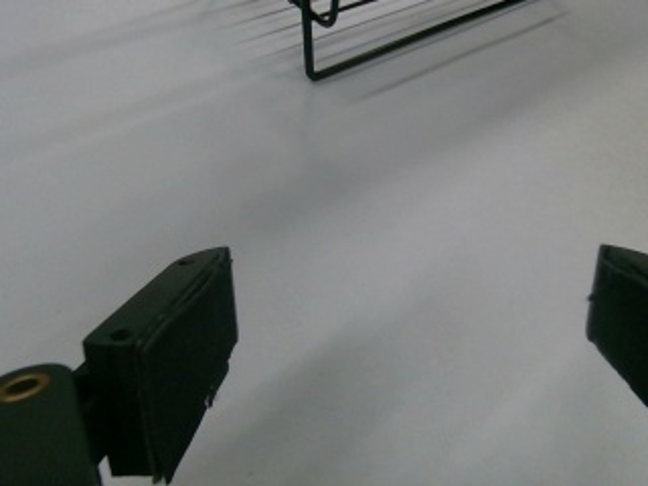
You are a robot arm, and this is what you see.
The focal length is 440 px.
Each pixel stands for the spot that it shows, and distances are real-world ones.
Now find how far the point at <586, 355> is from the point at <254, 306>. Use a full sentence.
In the real scene, the point at <254, 306> and the point at <586, 355> are separated by 114 mm, point to point.
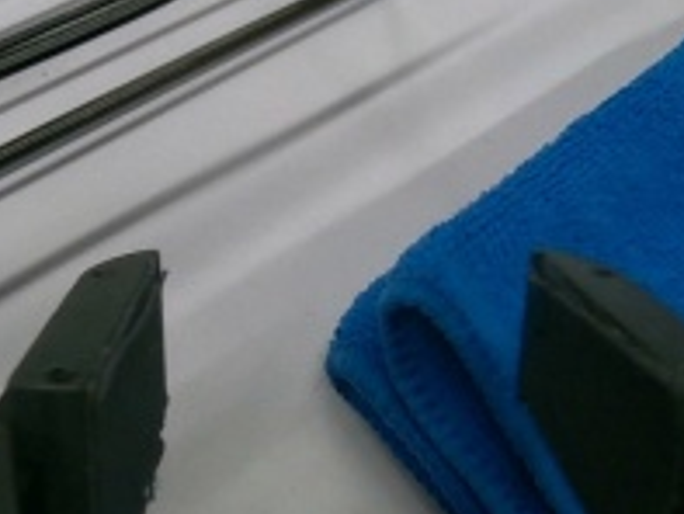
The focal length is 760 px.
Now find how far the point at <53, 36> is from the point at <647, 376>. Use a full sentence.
In the real scene, the point at <647, 376> and the point at <53, 36> are separated by 144 mm, point to point.
